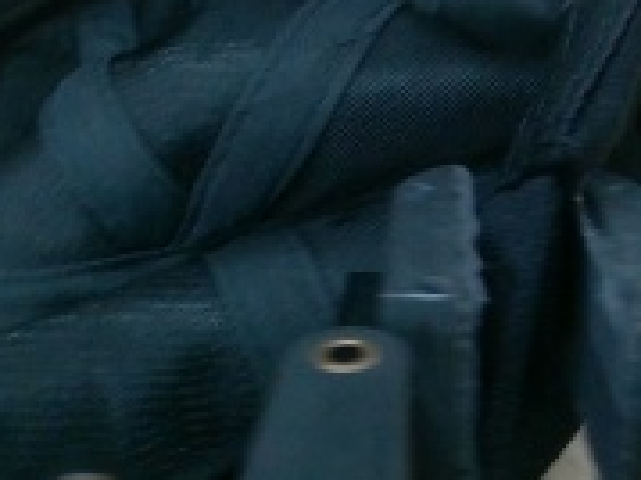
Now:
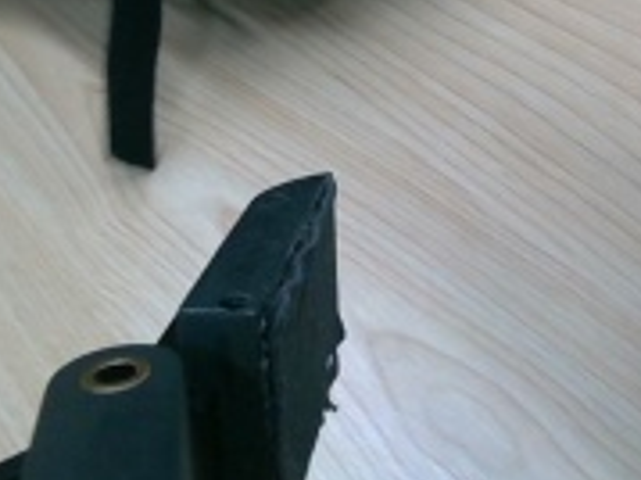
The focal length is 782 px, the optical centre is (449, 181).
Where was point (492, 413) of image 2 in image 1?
out of view
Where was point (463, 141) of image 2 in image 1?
out of view
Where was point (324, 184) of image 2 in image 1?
on the gripper
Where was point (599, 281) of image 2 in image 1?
out of view
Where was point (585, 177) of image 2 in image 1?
out of view
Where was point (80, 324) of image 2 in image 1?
out of view
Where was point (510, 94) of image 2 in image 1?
out of view
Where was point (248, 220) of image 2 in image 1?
on the gripper
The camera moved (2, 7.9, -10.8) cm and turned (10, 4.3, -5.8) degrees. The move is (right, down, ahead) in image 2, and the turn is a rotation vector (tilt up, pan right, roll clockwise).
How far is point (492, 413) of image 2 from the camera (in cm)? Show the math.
In image 1: out of view, so can't triangulate
Depth: about 16.8 cm
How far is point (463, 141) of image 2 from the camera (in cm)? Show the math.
In image 1: out of view, so can't triangulate
Depth: about 22.0 cm
